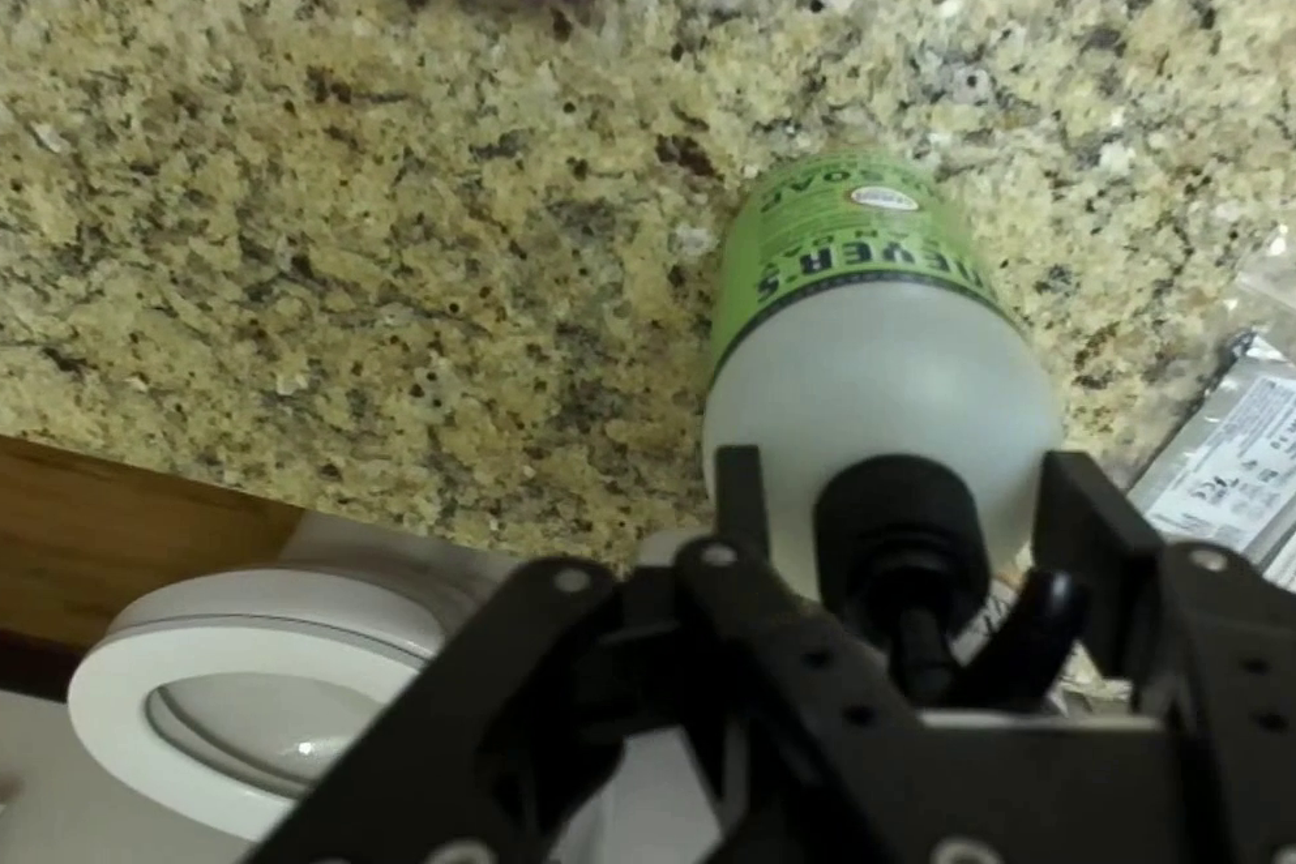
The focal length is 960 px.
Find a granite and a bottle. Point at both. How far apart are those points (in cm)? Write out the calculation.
Granite: at (316, 209), depth: about 27.6 cm
Bottle: at (879, 383), depth: about 16.1 cm
Offset across the image: about 15.4 cm
Depth offset = 27.6 - 16.1 = 11.5 cm
Total distance = sqrt(offset across the image^2 + depth offset^2) = sqrt(15.4^2 + 11.5^2) = 19.2 cm
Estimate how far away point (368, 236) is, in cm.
28.0
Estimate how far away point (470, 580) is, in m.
1.20
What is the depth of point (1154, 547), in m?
0.13
